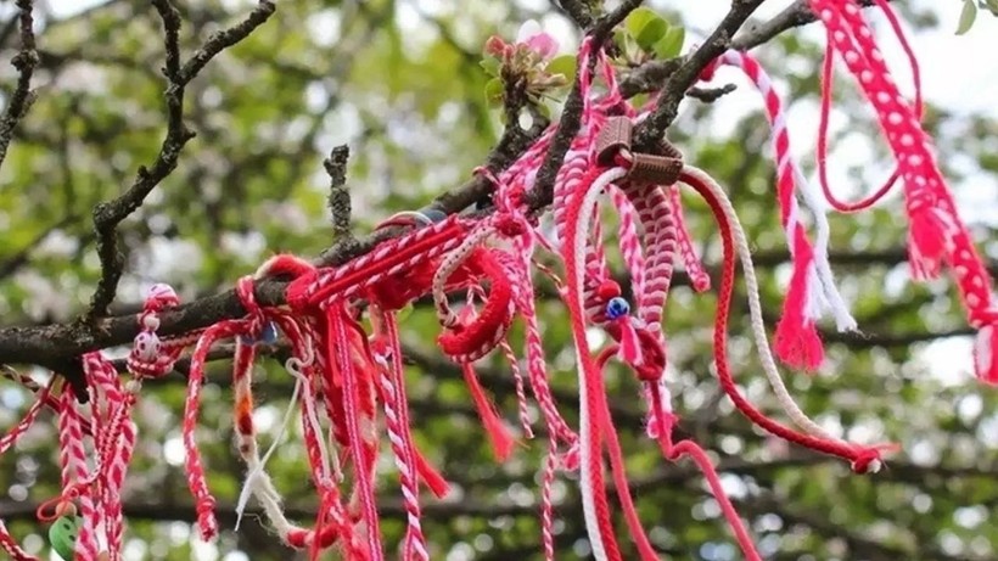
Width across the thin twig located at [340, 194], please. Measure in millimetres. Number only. 8
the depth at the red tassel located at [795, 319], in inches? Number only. 28.1
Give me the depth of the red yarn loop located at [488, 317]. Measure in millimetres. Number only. 751
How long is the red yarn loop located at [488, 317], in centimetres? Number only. 3.8
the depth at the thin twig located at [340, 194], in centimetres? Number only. 84.4
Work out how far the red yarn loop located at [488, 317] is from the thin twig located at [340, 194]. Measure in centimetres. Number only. 12.1
